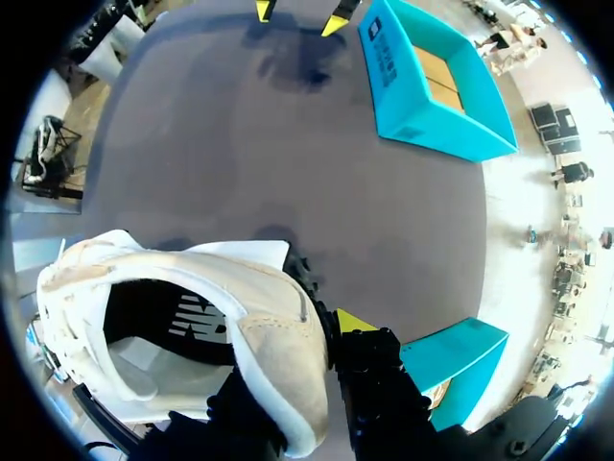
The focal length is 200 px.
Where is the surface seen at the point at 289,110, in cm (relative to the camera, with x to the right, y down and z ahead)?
(-5.2, -20.7, 28.6)

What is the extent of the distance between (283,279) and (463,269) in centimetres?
45.9

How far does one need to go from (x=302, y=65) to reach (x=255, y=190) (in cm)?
26.5

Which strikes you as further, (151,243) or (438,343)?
(438,343)

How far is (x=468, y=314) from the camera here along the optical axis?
1.319ft

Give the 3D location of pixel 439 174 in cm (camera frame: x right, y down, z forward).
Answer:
(24.7, -12.9, 35.4)

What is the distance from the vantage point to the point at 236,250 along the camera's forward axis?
0.377 feet

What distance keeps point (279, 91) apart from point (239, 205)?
0.209 m

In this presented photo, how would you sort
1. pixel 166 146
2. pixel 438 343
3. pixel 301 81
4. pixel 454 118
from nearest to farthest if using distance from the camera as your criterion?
pixel 454 118
pixel 166 146
pixel 301 81
pixel 438 343

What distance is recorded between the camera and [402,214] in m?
0.336

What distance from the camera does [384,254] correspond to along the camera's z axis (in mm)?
332

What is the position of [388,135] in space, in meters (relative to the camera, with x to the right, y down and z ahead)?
(0.117, -0.174, 0.307)

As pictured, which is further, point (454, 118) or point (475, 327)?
point (475, 327)

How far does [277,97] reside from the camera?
0.280 metres

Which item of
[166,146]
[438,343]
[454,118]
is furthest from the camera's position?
[438,343]

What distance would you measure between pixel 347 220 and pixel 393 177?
4.64 inches

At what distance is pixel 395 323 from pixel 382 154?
0.315 m

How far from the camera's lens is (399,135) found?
0.302 meters

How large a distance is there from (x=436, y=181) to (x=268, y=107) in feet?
1.139

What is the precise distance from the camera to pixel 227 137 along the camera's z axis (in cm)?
26.8

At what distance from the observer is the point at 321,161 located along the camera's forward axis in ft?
0.990

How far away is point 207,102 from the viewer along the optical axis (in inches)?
9.99

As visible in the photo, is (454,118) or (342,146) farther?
(342,146)
